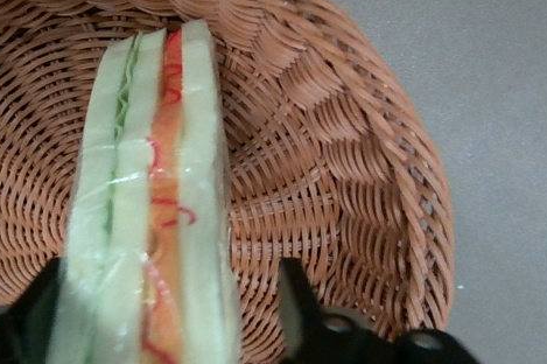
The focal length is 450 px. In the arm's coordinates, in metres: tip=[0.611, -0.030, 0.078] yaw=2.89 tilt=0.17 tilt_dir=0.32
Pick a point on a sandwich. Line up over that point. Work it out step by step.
Sandwich: pixel (151, 227)
Spot straight below the gripper: (178, 272)
Offset right in the picture ≈ -0.004 m
Offset up in the picture ≈ 0.028 m
Picture right, in the arm's axes = (cos(yaw), sin(yaw)) = (cos(2.89), sin(2.89)) = (-0.969, 0.249)
Picture up, in the arm's axes = (-sin(yaw), cos(yaw)) = (-0.249, -0.969)
Move = offset right · picture right + offset up · picture up = -0.004 · (-0.969, 0.249) + 0.028 · (-0.249, -0.969) = (-0.003, -0.028) m
Target = tip + move = (0.611, -0.030) + (-0.003, -0.028) = (0.608, -0.058) m
Distance to move = √((-0.003)² + (-0.028)²) = 0.028 m
Lined up already (within 0.02 m)? 0.028 ≥ 0.02, so no
